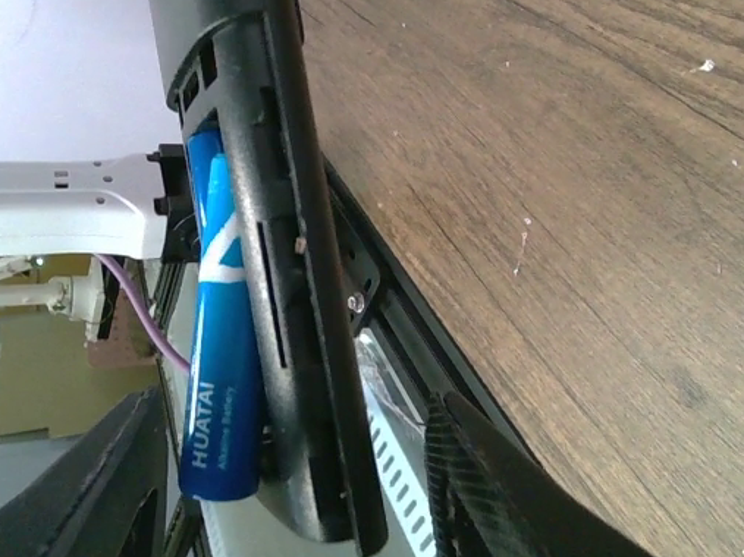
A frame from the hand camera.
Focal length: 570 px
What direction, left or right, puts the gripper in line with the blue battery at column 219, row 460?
left
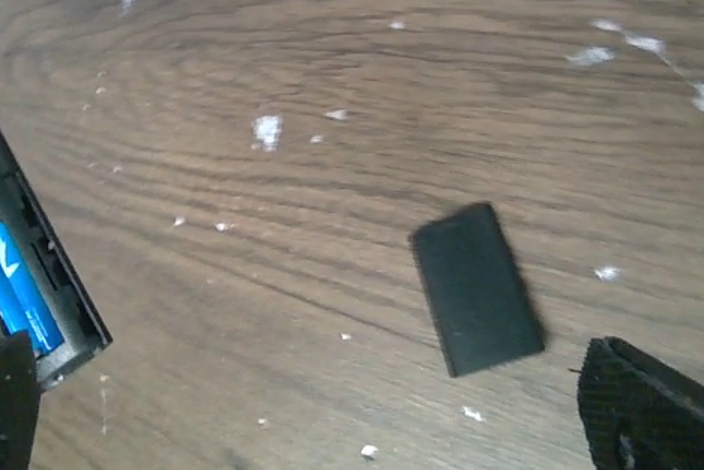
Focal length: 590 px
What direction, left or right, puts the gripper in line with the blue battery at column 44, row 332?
left
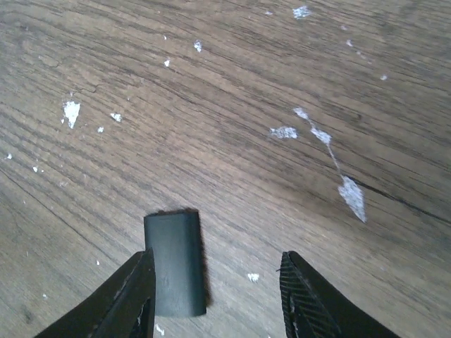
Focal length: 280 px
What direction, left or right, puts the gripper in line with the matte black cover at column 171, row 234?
left
